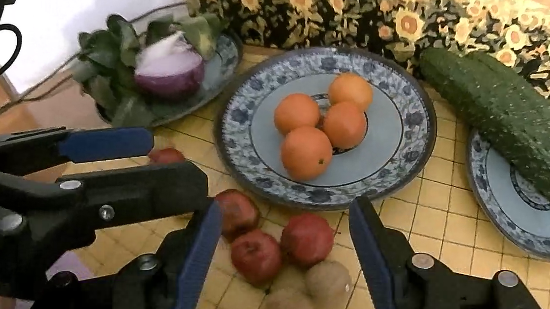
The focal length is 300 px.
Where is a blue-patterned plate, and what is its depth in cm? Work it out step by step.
Position in the image: (393, 151)
Edge pixels: (215, 128), (435, 128)
Apparent span = 435 - 215 = 220 px
True span: about 17.3 cm
Depth = focal length * true span / apparent span = 300 * 17.3 / 220 = 23.6 cm
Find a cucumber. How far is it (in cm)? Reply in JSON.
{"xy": [530, 131], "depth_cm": 15.9}
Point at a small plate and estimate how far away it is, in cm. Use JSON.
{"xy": [513, 204], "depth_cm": 17.1}
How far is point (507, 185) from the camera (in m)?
0.18
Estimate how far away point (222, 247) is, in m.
0.19
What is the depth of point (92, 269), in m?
0.17
